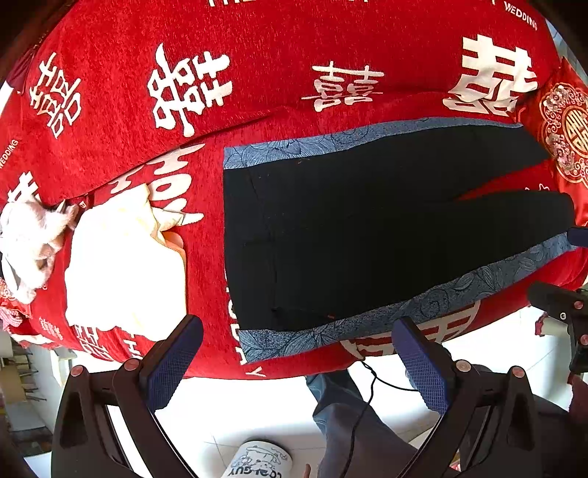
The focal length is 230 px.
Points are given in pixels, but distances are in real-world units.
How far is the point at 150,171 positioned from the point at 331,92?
0.503 metres

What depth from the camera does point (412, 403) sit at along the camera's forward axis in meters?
0.719

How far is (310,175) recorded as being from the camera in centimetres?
38.4

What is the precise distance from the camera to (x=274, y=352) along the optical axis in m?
0.330

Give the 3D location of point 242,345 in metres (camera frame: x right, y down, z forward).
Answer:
(-0.088, 0.160, 0.347)

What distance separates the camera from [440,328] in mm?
280

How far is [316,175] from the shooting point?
38.2 cm

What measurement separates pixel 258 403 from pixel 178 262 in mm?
750

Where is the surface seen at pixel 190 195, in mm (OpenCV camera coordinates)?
(-227, -117, 447)

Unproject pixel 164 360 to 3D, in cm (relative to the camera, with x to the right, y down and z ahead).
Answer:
(-5.3, 4.5, 7.3)

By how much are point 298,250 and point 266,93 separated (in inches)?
13.80

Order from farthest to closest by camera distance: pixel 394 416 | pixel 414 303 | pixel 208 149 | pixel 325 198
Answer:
1. pixel 394 416
2. pixel 208 149
3. pixel 325 198
4. pixel 414 303

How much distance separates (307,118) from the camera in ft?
1.490

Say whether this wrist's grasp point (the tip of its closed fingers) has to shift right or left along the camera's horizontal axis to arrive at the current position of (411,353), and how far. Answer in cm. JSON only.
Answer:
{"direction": "right", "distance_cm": 5.3}

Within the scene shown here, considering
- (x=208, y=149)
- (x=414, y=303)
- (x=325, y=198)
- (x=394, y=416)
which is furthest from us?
(x=394, y=416)

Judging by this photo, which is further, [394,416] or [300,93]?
[394,416]

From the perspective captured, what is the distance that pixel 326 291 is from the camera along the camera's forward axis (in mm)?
329

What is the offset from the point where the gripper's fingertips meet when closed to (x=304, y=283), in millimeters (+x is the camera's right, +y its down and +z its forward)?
(14, 17, 209)

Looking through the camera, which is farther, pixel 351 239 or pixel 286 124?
pixel 286 124

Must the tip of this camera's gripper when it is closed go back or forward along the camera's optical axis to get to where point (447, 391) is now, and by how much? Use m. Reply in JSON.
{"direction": "back", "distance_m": 0.078}

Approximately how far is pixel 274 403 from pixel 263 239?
2.587 ft

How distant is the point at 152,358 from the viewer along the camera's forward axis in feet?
0.233

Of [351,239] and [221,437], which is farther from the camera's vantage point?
[221,437]

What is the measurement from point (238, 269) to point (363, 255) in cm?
20.3

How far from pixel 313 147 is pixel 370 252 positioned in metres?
0.224

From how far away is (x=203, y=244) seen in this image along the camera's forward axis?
1.354 feet

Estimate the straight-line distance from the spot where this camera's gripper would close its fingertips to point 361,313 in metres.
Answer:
0.214
